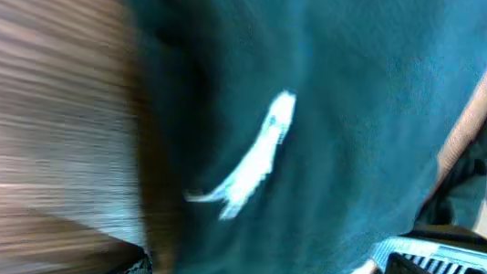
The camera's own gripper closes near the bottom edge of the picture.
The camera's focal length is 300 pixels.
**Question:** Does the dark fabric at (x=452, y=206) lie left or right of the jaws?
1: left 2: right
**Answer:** 2

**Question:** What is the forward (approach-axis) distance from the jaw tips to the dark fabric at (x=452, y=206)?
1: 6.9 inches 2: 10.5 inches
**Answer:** 2

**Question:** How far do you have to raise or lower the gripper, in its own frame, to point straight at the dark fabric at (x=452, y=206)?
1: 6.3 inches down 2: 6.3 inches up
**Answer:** 1

